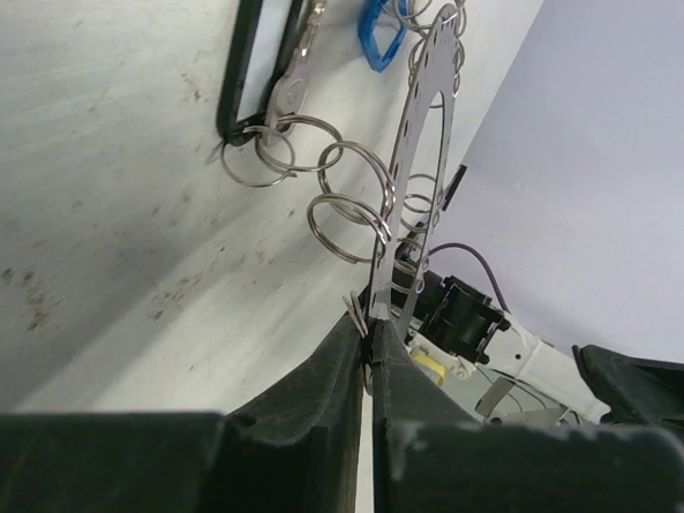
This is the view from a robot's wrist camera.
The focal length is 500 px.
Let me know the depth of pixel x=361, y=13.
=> I'd estimate 15.7 cm.
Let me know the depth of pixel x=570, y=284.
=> I'd estimate 83.7 cm.
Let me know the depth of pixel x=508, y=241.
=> I'd estimate 85.4 cm.
